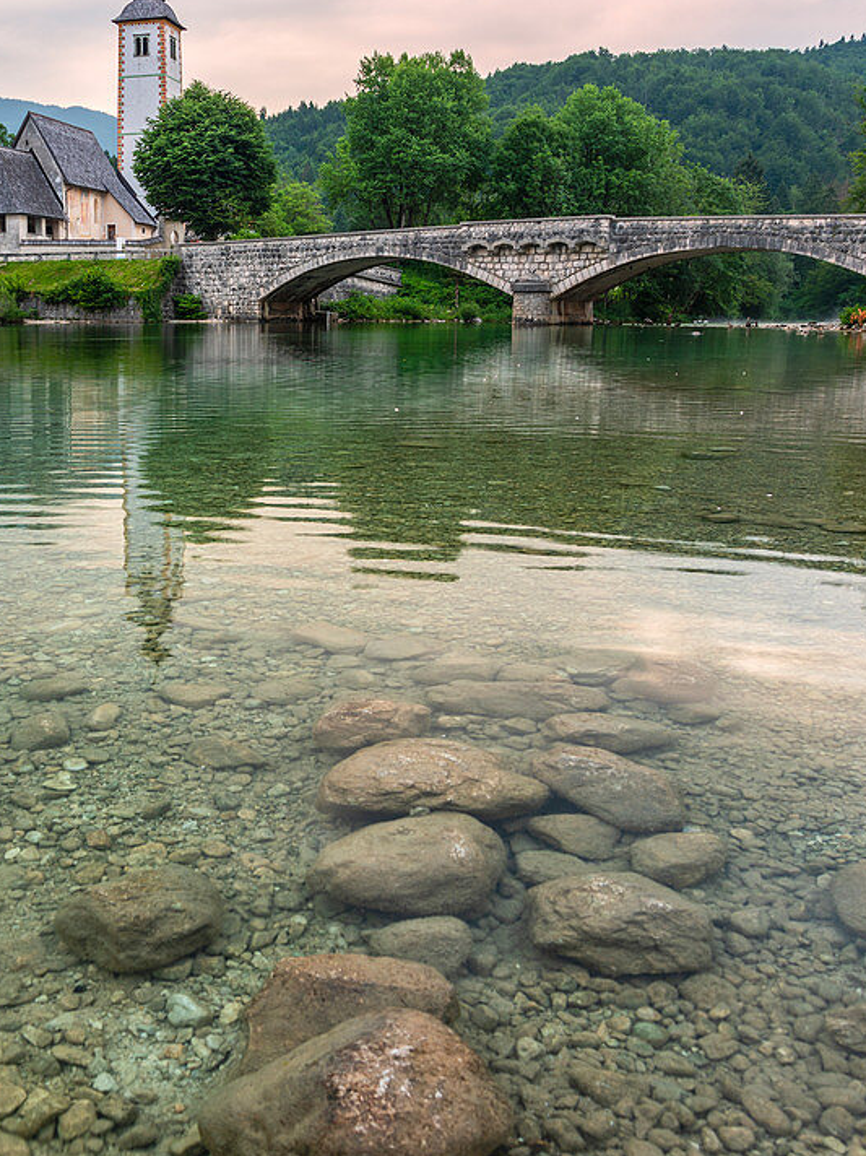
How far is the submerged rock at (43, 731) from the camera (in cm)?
533.2
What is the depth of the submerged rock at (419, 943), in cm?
362.3
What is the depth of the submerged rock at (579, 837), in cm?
428.9
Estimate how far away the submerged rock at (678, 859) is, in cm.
407.8
